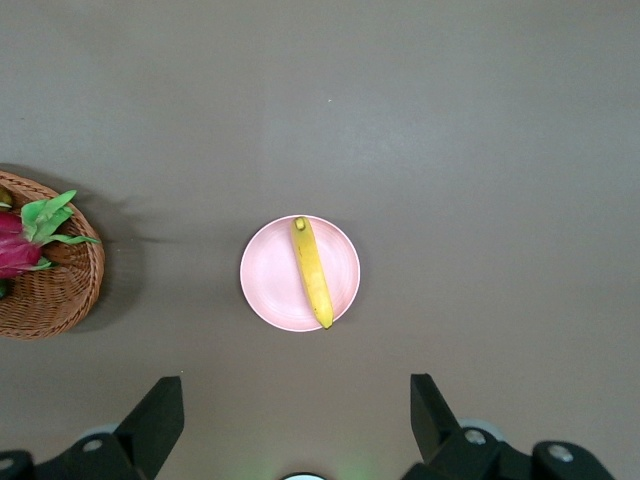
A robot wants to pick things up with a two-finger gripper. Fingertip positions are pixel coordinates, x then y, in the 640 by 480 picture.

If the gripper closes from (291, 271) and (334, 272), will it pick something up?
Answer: Yes

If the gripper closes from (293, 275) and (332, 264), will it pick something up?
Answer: Yes

